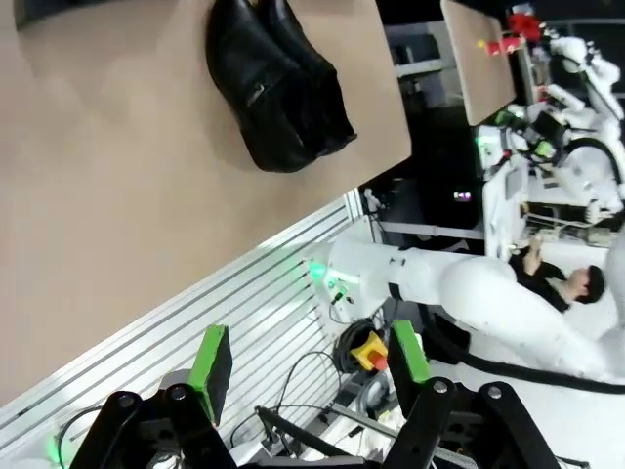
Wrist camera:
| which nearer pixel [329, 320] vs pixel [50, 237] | pixel [50, 237] |
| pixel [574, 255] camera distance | 2964 mm |
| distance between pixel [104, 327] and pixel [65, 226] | 124 mm |
